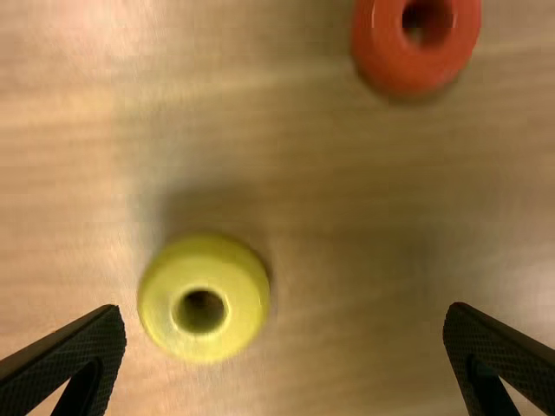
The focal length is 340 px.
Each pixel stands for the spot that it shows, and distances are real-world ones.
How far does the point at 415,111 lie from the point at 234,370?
0.13 m

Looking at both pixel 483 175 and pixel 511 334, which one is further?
pixel 483 175

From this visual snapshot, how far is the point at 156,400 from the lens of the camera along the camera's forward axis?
0.480 ft

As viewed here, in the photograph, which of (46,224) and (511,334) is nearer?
(511,334)

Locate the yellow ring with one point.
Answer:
(204, 266)

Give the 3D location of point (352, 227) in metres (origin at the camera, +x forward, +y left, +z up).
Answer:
(0.137, -0.029, -0.009)

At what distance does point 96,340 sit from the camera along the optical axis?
7.0 cm

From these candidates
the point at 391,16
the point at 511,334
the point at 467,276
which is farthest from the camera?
the point at 467,276

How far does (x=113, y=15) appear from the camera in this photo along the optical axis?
11.1 centimetres

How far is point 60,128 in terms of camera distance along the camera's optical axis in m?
0.12

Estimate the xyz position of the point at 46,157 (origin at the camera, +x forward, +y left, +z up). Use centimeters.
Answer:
(11.9, 8.3, 1.7)

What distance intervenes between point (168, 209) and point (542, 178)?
0.15 m

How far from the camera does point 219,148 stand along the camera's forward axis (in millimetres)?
125

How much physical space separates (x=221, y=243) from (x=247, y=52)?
68mm

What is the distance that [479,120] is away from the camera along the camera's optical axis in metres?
0.13

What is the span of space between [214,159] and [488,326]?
97mm

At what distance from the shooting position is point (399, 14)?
0.10 meters

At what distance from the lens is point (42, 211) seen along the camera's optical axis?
0.12 m
